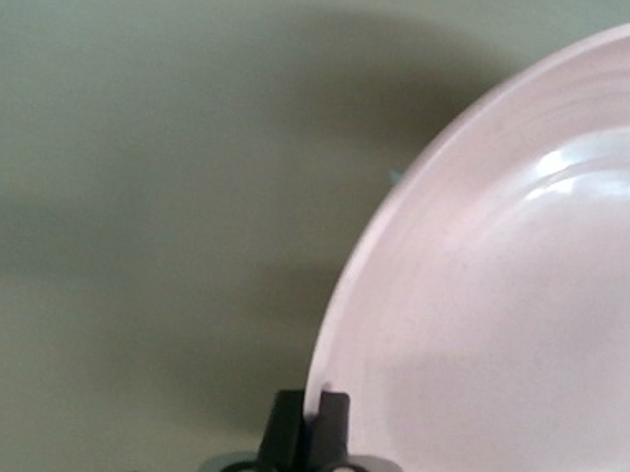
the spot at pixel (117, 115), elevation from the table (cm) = 0.0
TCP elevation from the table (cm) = 13.2
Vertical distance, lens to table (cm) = 27.1
